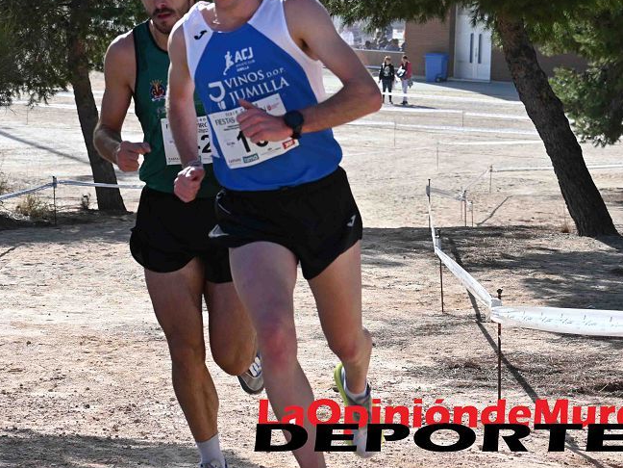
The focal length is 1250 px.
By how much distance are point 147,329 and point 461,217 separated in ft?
38.8

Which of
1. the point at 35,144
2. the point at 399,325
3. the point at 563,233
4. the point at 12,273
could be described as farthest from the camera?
the point at 35,144

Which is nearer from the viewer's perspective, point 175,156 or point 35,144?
point 175,156

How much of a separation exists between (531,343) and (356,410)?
3.64 meters

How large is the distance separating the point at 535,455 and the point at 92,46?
14311 millimetres

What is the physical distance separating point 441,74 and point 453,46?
7.25ft

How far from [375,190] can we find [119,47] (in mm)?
18709

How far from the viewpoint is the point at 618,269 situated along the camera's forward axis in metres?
12.3

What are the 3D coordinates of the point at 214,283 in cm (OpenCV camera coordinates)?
(-35, 18, 455)

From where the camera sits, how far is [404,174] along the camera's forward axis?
25.6 metres

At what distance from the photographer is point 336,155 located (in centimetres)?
420

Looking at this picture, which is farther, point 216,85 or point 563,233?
point 563,233

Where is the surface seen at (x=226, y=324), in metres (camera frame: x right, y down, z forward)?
(-0.31, 0.33, 4.54)

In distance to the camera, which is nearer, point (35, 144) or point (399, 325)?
point (399, 325)

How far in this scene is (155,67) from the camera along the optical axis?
467 centimetres

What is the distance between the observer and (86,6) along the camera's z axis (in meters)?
17.6

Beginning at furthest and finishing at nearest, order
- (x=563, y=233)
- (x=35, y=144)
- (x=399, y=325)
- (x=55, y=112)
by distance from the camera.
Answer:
(x=55, y=112) → (x=35, y=144) → (x=563, y=233) → (x=399, y=325)

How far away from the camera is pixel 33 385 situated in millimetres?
6758

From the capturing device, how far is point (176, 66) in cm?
425

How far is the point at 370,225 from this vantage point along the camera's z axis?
18.1 metres

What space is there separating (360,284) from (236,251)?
1.44ft

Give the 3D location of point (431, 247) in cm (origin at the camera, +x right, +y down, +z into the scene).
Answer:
(132, 15, 1388)

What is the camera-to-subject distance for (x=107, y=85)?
4.75m
